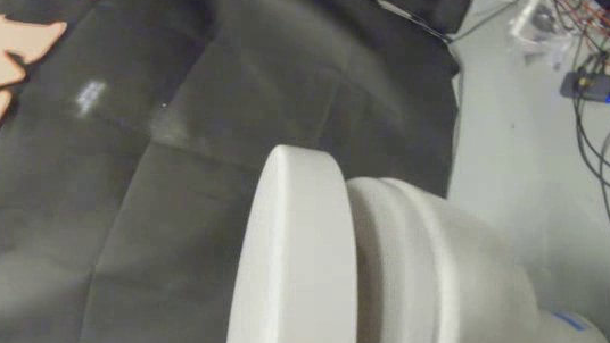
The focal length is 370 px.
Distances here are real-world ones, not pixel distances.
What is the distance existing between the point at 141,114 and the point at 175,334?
49.2 cm

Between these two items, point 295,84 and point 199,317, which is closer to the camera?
point 199,317

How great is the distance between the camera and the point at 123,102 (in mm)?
693

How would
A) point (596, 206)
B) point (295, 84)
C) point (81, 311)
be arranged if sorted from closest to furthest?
point (596, 206) < point (81, 311) < point (295, 84)

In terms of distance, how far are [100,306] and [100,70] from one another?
1.773 ft

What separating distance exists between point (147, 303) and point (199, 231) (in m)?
0.185

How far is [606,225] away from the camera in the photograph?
32.8cm

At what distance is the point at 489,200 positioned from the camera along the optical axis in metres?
0.586

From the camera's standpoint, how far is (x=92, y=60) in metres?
0.688

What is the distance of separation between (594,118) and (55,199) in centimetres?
90.0

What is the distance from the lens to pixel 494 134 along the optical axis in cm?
64.2

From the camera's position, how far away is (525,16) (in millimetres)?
521

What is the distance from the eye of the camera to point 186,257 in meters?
0.651

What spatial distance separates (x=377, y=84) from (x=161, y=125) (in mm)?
498

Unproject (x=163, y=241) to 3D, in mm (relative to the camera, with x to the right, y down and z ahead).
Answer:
(-265, 135, 647)

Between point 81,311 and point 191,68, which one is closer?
point 81,311

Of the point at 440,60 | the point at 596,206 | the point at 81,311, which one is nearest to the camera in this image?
the point at 596,206

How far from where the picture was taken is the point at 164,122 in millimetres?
713

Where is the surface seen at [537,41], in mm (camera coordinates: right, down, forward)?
(387, -295, 535)

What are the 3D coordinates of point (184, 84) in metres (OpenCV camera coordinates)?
(-0.255, -0.221, 0.750)

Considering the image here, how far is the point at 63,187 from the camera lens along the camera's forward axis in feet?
2.002

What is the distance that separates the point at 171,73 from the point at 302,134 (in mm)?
328

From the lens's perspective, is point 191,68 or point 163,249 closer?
point 163,249
